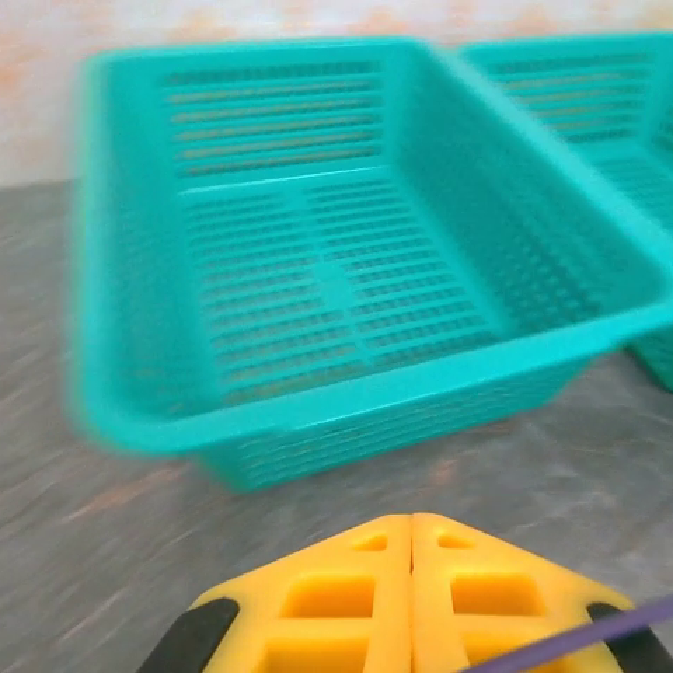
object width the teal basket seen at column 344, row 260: 26.1 centimetres
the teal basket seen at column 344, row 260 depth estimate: 40.4 centimetres
